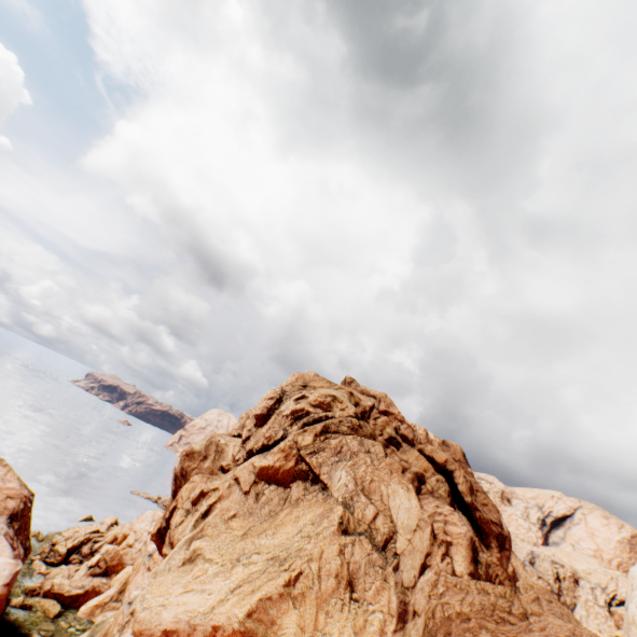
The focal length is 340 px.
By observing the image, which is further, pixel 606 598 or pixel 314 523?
pixel 606 598

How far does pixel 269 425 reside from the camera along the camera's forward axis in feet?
115

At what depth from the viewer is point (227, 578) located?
23.7m

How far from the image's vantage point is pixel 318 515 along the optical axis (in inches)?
1073

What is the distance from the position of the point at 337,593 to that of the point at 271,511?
314 inches

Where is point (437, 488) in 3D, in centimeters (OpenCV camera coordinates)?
(1226, 1815, 3532)

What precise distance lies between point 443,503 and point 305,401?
54.6ft

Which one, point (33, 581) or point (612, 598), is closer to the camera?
point (33, 581)

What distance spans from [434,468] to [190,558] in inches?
991

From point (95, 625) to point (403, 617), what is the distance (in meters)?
36.5

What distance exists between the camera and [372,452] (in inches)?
1288

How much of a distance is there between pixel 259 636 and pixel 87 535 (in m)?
48.9

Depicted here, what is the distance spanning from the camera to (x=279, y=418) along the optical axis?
114 ft

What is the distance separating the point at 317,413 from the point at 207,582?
15606mm

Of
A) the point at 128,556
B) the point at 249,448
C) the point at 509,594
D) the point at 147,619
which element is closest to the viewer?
the point at 147,619

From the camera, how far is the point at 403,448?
123 ft

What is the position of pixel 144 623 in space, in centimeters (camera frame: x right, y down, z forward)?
(-1054, 1901, 2146)

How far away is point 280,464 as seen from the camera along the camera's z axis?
3080cm

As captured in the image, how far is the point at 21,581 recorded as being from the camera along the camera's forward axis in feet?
143

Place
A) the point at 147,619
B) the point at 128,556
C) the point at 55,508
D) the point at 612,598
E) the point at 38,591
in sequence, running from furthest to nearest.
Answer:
1. the point at 612,598
2. the point at 55,508
3. the point at 128,556
4. the point at 38,591
5. the point at 147,619

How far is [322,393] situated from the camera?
36256mm

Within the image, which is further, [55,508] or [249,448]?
[55,508]

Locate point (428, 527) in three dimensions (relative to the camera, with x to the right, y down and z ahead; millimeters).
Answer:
(9449, 18387, 29384)
